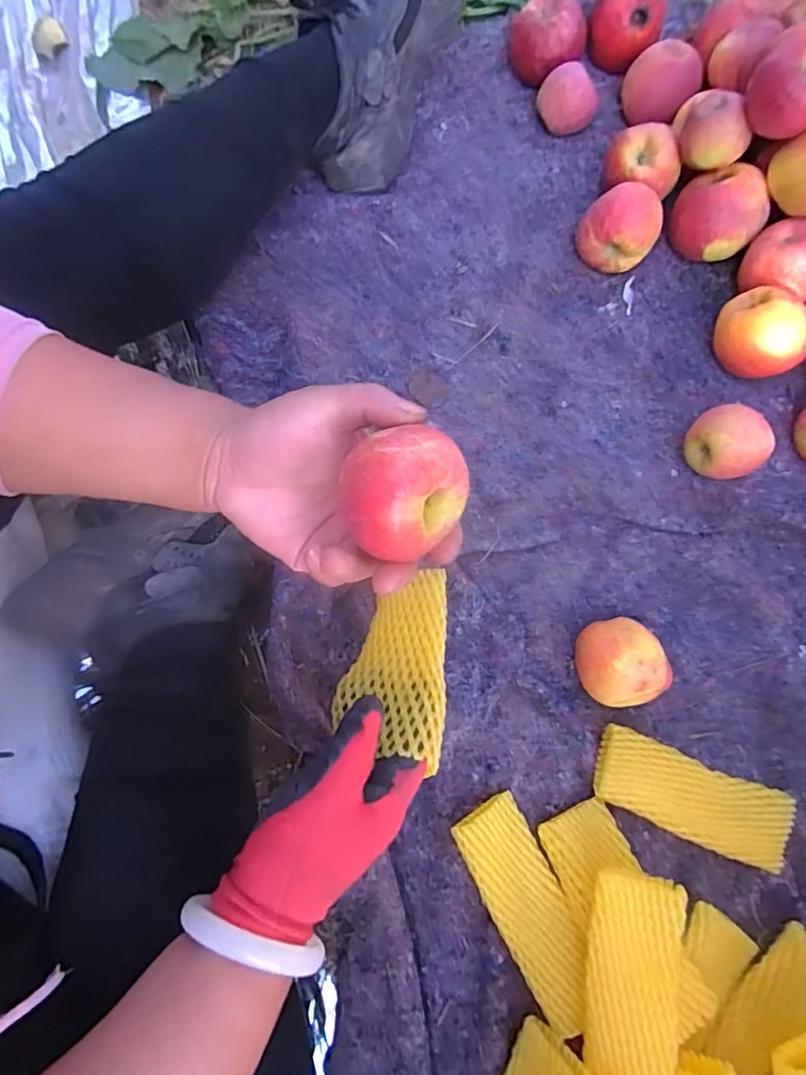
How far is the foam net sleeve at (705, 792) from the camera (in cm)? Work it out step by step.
Endpoints: (597, 759), (789, 839)
Physical size: about 16.2 cm
Apparent size = sqrt((789 - 597)^2 + (839 - 759)^2) = 208 px
Focal length: about 580 px
Depth = focal length * physical size / apparent size = 580 * 16.2 / 208 = 45.2 cm
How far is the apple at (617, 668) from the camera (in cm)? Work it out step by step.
Endpoints: (574, 665), (670, 665)
Physical size: about 7.9 cm
Apparent size = 670 - 574 = 96 px
Depth = focal length * physical size / apparent size = 580 * 7.9 / 96 = 47.7 cm
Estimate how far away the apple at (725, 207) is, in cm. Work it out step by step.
Endpoints: (670, 213), (770, 212)
Physical size: about 10.1 cm
Apparent size = sqrt((770 - 670)^2 + (213 - 212)^2) = 100 px
Depth = focal length * physical size / apparent size = 580 * 10.1 / 100 = 58.6 cm
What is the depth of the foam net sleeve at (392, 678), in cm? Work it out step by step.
Endpoints: (440, 568), (426, 777)
Physical size: about 15.4 cm
Apparent size = sqrt((440 - 426)^2 + (777 - 568)^2) = 209 px
Depth = focal length * physical size / apparent size = 580 * 15.4 / 209 = 42.7 cm
